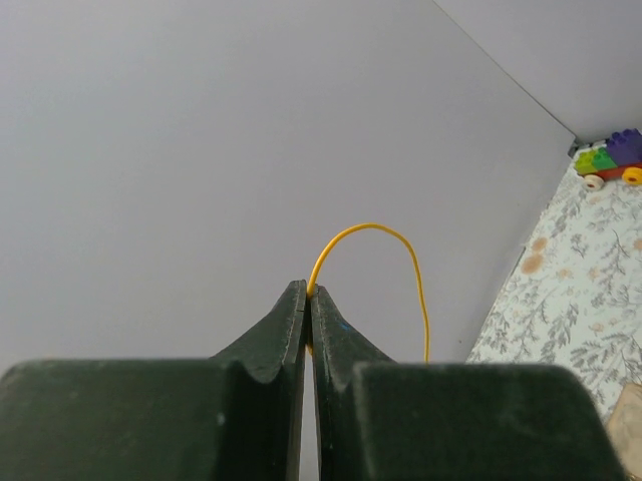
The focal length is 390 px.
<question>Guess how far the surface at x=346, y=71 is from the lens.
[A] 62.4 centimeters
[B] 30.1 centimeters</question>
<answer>A</answer>
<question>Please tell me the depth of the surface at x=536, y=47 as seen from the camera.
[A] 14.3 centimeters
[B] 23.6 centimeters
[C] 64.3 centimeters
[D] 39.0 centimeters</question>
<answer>C</answer>
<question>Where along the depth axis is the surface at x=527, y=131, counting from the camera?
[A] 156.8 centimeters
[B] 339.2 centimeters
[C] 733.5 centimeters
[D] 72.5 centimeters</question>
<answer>D</answer>
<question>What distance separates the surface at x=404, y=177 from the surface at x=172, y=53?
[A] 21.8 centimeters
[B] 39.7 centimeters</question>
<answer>B</answer>
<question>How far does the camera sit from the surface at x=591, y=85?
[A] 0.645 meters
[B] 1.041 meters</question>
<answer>A</answer>
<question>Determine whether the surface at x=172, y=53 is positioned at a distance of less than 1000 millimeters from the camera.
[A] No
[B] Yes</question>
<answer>B</answer>
